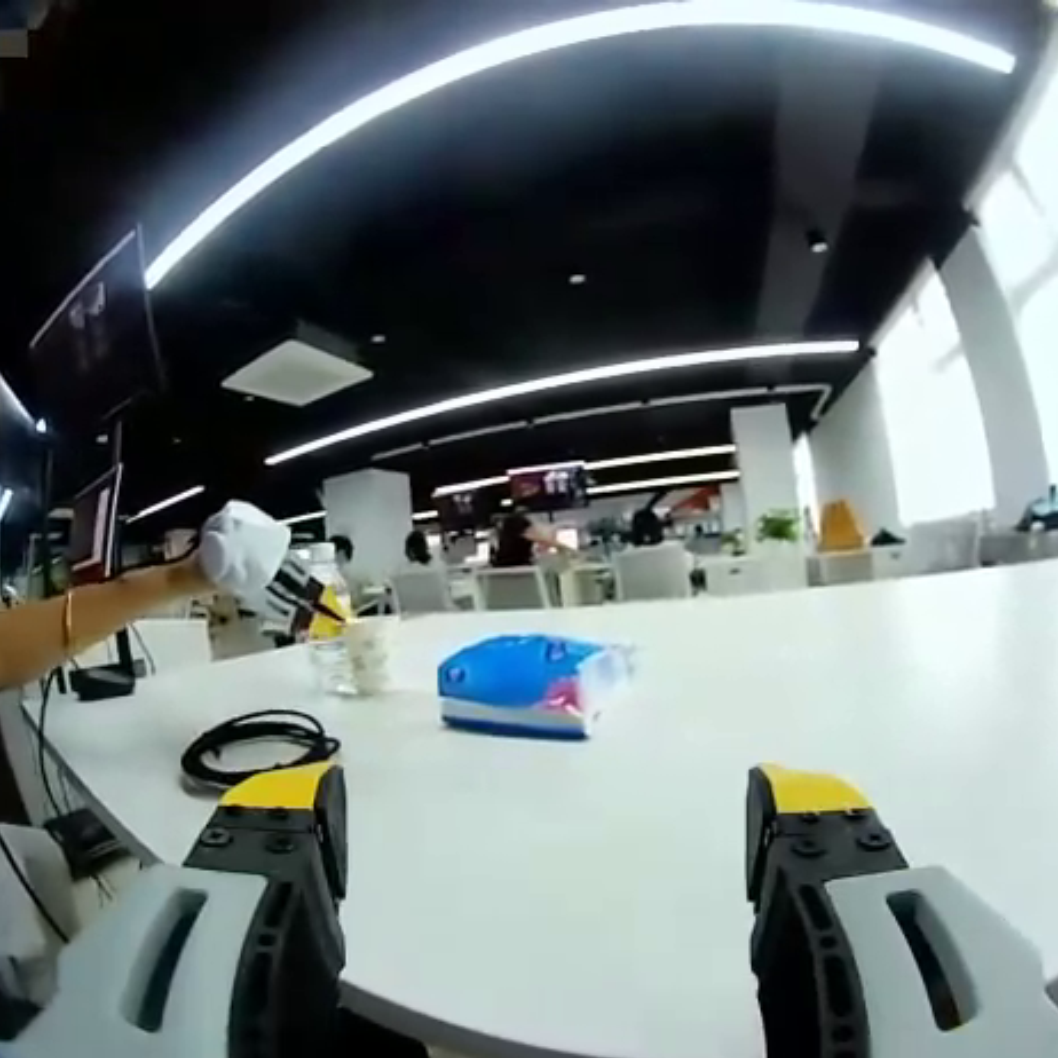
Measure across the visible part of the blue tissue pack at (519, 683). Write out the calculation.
Physical span ≈ 15.4 cm
Endpoints: (435, 678), (618, 690)
Apparent span = √((618 − 435)² + (690 − 678)²) = 183 px
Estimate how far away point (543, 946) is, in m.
0.132
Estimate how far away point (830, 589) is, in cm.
100.9
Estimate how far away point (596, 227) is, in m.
2.704
